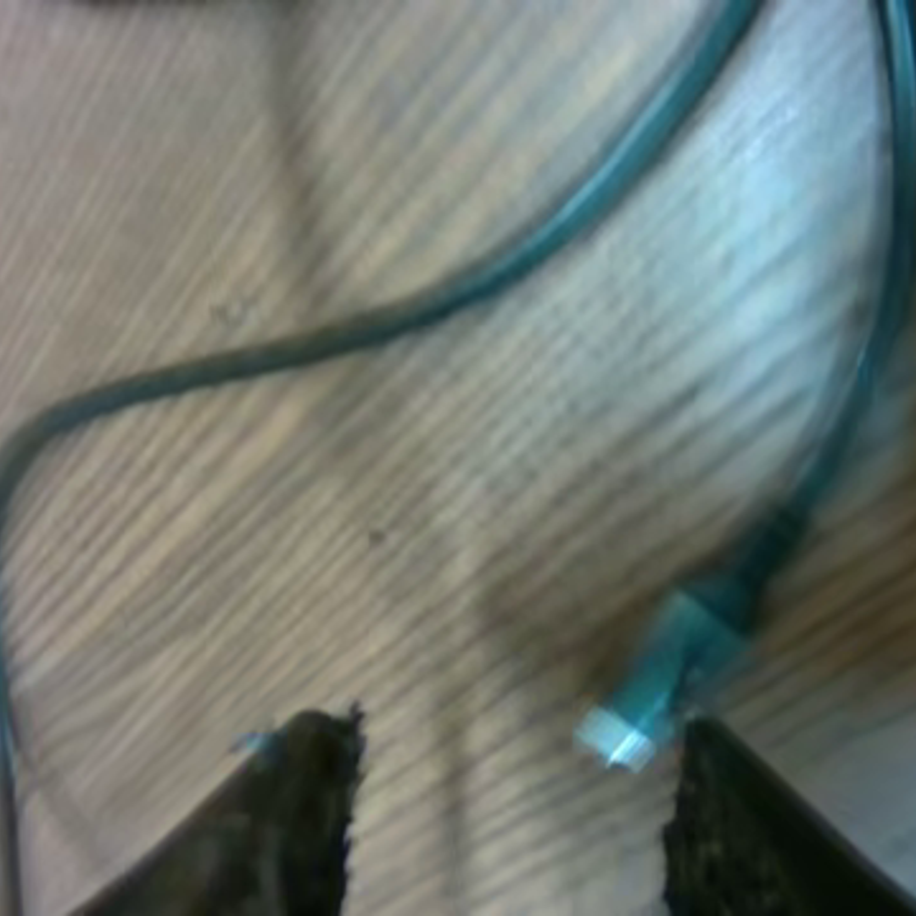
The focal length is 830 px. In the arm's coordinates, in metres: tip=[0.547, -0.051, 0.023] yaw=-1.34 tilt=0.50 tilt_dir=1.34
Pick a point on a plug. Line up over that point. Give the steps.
Plug: at (647, 700)
Going straight down, the gripper lands at: (603, 665)
Error right in the image ≈ 0.007 m
Error up in the image ≈ -0.004 m
Image right, in the arm's axes = (cos(yaw), sin(yaw)) = (cos(-1.34), sin(-1.34)) = (0.229, -0.973)
Image up, in the arm's axes = (-sin(yaw), cos(yaw)) = (0.973, 0.229)
Move = error right × image right + error up × image up = 0.007 × (0.229, -0.973) + (-0.004) × (0.973, 0.229) = (-0.002, -0.008) m
Target = tip + move = (0.547, -0.051) + (-0.002, -0.008) = (0.545, -0.059) m
Length of the move = √((-0.002)² + (-0.008)²) = 0.008 m
Lined up to begin with (within 0.02 m)? 0.008 < 0.02, so yes
